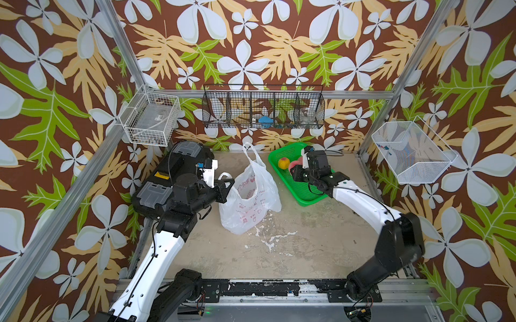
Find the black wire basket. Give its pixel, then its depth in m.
(239, 106), 0.987 m
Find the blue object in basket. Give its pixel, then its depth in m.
(265, 121), 0.966 m
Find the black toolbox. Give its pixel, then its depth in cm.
(187, 156), 96.9 cm
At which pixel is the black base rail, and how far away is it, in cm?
(335, 290), 75.5 cm
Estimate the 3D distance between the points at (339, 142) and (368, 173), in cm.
25.3
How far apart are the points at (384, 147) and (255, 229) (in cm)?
70.8
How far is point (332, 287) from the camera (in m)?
0.763
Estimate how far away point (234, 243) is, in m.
0.878
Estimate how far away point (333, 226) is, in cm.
92.9
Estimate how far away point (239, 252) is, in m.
0.855
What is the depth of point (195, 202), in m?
0.579
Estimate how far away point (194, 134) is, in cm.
117.3
